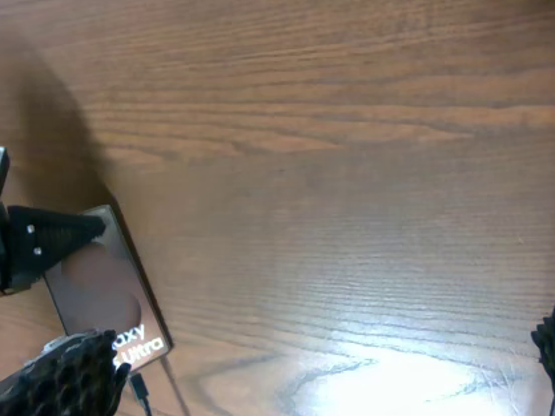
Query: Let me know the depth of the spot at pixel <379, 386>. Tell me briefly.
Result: Somewhere near 35.2 cm.
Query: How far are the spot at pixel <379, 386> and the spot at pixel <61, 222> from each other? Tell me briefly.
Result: Straight line: 31.1 cm.
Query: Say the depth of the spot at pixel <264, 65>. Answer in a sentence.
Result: The camera is 39.3 cm from the spot at pixel <264, 65>.
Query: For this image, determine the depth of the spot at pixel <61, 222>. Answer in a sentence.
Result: The camera is 40.1 cm from the spot at pixel <61, 222>.
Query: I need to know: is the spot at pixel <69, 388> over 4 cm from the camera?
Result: Yes
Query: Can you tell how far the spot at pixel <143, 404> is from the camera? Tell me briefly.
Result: 45.1 cm.
